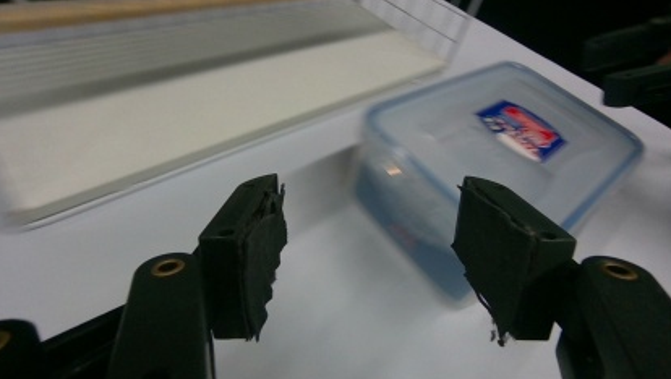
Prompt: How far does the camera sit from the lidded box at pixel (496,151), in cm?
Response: 20.6 cm.

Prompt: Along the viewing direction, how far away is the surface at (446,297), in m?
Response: 0.211 m.

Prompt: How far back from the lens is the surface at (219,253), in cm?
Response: 7.2 cm.

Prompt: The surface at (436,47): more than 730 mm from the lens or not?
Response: No.

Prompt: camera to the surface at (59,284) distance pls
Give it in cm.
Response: 17.2 cm.

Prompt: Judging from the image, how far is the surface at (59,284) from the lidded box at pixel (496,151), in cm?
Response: 24.3 cm.

